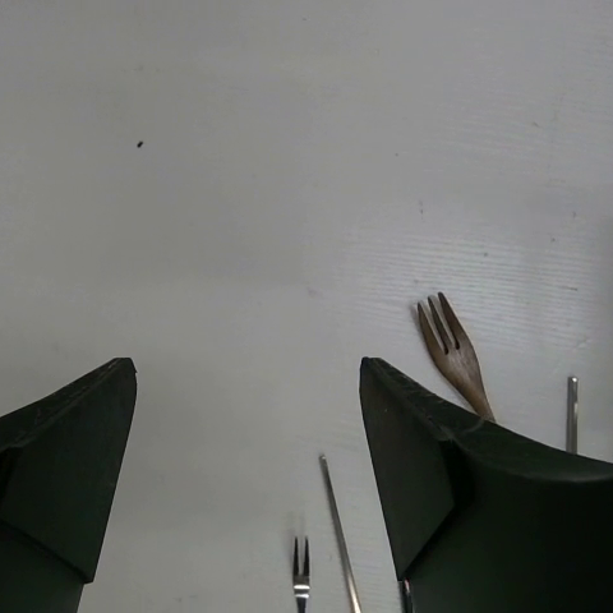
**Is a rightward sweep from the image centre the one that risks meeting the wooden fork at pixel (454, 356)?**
Yes.

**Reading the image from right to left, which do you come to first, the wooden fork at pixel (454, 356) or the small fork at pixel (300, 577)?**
The wooden fork.

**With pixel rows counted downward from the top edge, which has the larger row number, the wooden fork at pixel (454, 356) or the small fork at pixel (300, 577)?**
The small fork.

